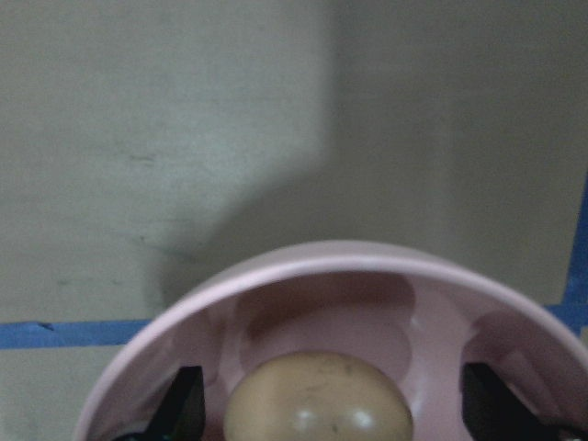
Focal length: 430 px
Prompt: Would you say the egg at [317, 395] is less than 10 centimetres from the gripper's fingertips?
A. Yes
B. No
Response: A

